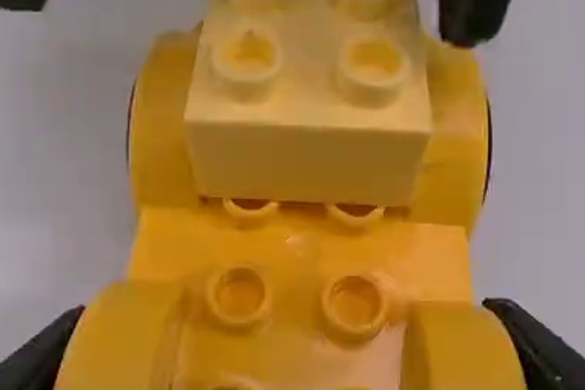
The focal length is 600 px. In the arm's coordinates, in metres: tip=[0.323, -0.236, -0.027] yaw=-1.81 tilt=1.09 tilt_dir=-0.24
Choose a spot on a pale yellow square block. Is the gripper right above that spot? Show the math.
Pale yellow square block: pixel (308, 159)
Where the gripper would land: (288, 336)
Offset right in the picture: about 0.003 m
Offset up in the picture: about 0.015 m
Picture right, in the arm's axes = (cos(yaw), sin(yaw)) = (cos(-1.81), sin(-1.81)) = (-0.237, -0.972)
Picture up, in the arm's axes = (-sin(yaw), cos(yaw)) = (0.972, -0.237)
Move = offset right * picture right + offset up * picture up = 0.003 * (-0.237, -0.972) + 0.015 * (0.972, -0.237) = (0.014, -0.006) m
New position = tip + move = (0.323, -0.236) + (0.014, -0.006) = (0.337, -0.242) m
Length of the move = sqrt(0.014^2 + (-0.006)^2) = 0.015 m
Lined up (within 0.02 m)? 0.015 < 0.02, so yes
